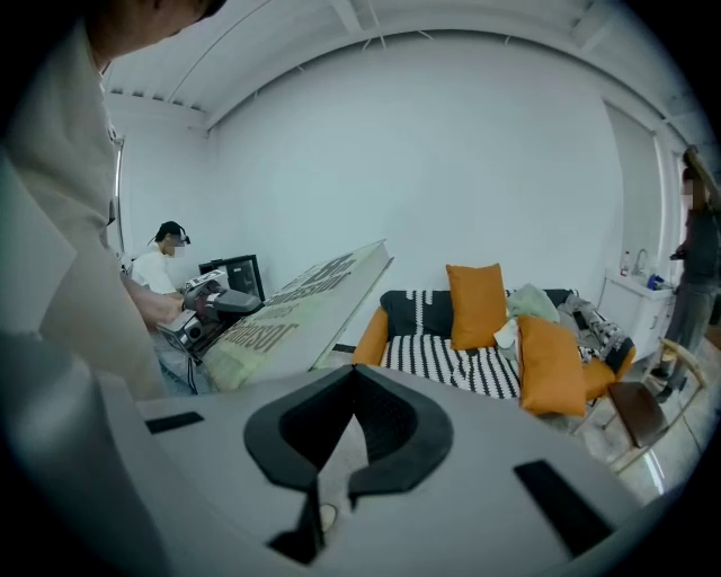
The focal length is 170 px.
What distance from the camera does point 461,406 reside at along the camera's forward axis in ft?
0.18

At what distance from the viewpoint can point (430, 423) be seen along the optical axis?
0.05 metres

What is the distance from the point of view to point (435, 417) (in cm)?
5.2

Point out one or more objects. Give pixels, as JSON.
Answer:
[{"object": "book", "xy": [295, 304]}]

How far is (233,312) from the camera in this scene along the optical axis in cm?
21.8
